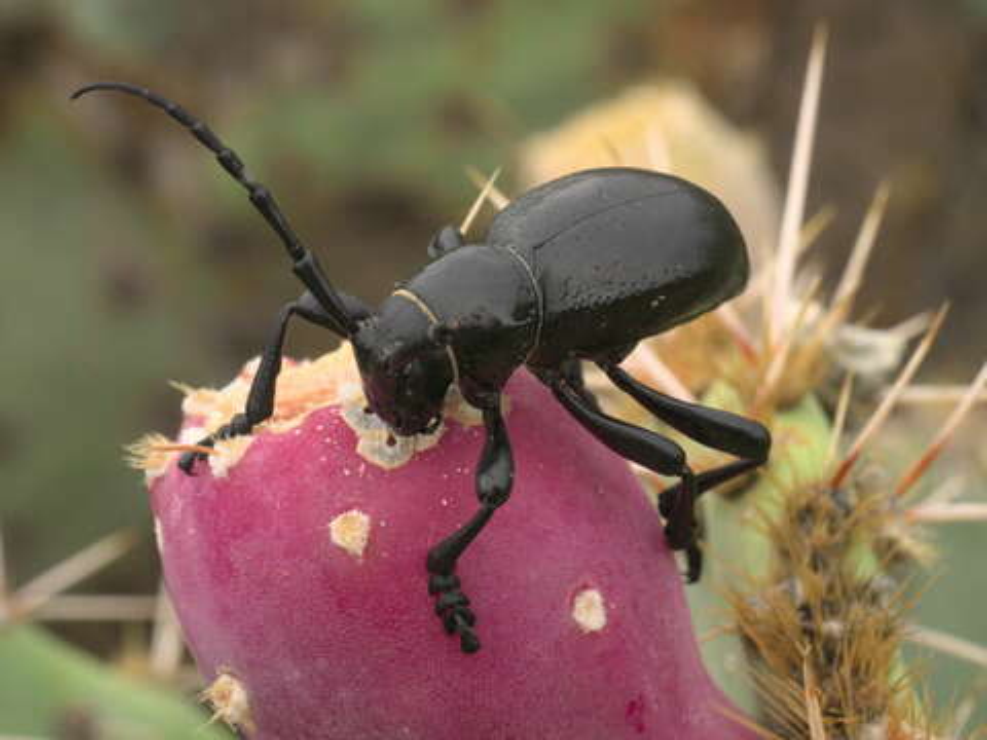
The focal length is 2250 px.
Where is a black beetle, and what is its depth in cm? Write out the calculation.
Position in the image: (535, 323)
Edges: (72, 95), (763, 428)
Span in the image = √((763 - 72)² + (428 - 95)²) = 767 px
Physical span ≈ 4.8 cm
Depth = focal length × physical span / span in the image = 2250 × 4.8 / 767 = 14.1 cm
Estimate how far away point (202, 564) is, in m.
0.126
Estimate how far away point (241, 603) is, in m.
0.125
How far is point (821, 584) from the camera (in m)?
0.147
